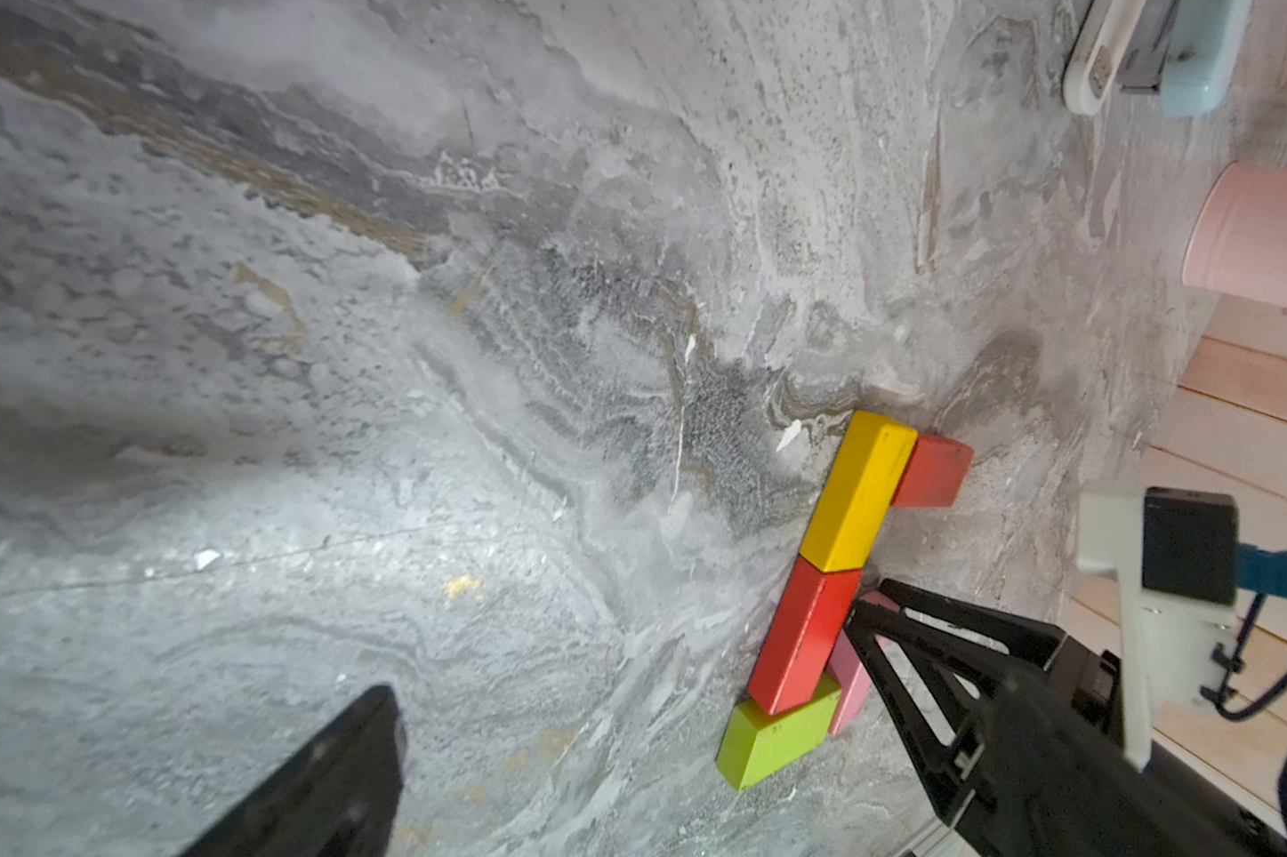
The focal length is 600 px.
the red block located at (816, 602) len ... 5.9 centimetres.
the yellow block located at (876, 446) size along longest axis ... 6.0 centimetres.
